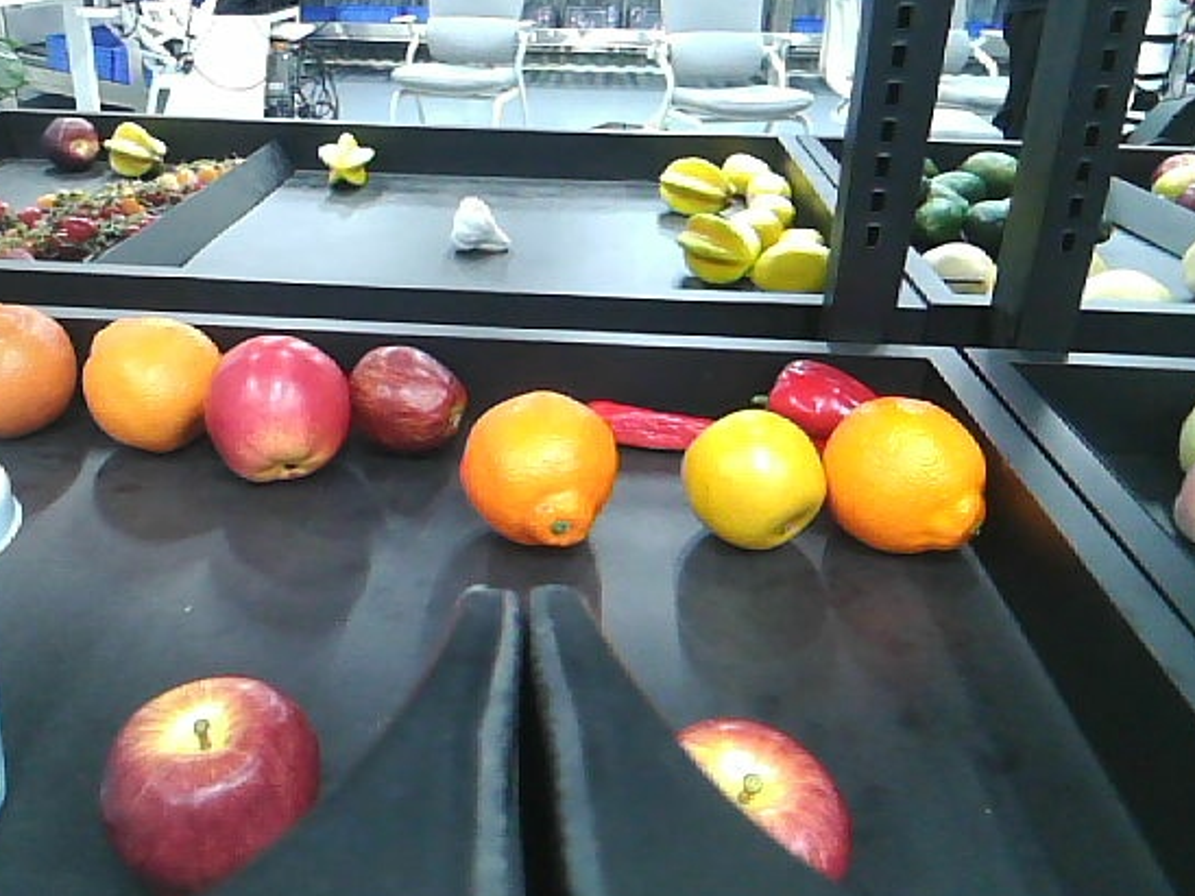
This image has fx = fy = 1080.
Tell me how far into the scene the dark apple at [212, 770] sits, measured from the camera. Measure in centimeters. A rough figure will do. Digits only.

38

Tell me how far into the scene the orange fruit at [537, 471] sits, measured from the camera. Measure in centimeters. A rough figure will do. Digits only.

60

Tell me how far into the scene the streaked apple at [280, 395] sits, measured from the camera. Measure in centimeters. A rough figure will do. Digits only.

66

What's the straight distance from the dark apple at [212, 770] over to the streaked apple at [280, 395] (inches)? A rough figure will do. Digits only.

12

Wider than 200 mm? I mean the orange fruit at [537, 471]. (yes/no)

no

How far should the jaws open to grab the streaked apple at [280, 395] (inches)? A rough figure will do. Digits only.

3

